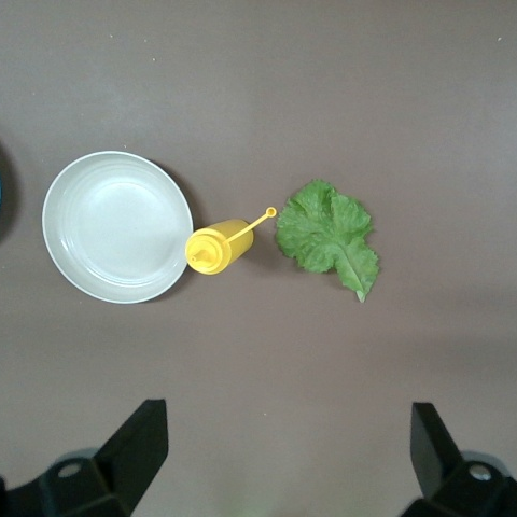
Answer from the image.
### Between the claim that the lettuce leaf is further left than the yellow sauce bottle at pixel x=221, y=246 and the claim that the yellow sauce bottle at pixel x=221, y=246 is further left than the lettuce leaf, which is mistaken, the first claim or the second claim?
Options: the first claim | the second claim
the first claim

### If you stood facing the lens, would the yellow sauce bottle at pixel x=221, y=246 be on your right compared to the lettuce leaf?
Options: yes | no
yes

